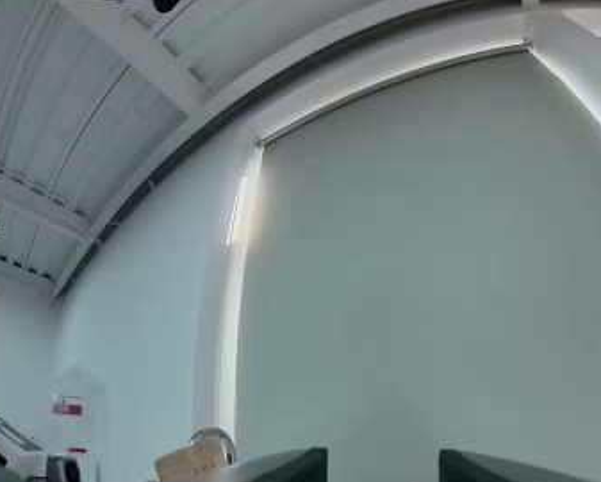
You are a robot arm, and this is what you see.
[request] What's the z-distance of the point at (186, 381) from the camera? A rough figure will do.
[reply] 0.97 metres or so.
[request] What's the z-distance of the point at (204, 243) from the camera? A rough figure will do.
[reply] 1.30 metres or so.
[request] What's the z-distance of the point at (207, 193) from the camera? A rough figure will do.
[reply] 1.53 metres or so.
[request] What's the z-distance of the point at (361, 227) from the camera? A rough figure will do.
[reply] 0.98 metres or so.
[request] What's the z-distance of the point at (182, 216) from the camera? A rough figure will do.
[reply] 1.61 metres or so.
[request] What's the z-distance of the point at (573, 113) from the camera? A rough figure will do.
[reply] 0.72 metres or so.
